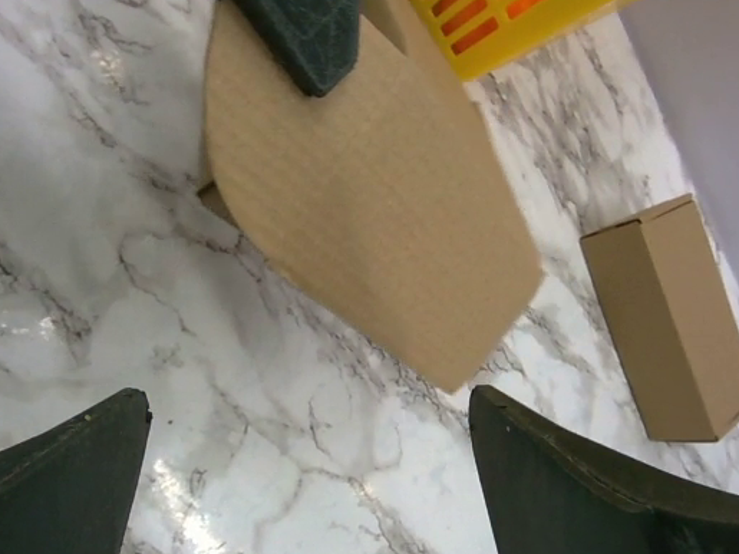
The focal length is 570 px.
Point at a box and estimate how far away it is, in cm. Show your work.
Pixel: (655, 271)
Edge pixels: (636, 216), (710, 440)
Size in the image = sqrt((710 - 636)^2 + (440 - 216)^2) = 236 px
Actual size ≈ 18.1 cm
Distance from the camera = focal length * actual size / size in the image = 570 * 18.1 / 236 = 43.7 cm
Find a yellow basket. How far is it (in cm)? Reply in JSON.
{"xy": [485, 22], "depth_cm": 35.5}
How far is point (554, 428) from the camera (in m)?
0.109
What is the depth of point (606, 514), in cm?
7.6
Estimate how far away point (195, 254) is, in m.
0.289
